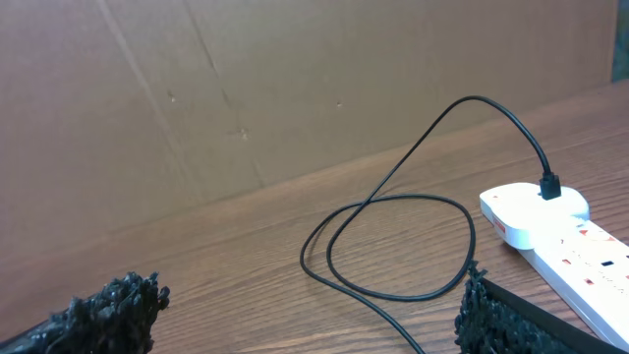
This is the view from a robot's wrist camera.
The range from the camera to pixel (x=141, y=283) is 3in.
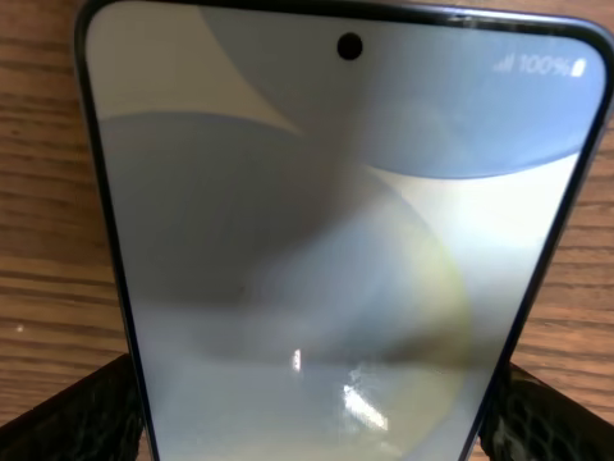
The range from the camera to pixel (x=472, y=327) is 3in.
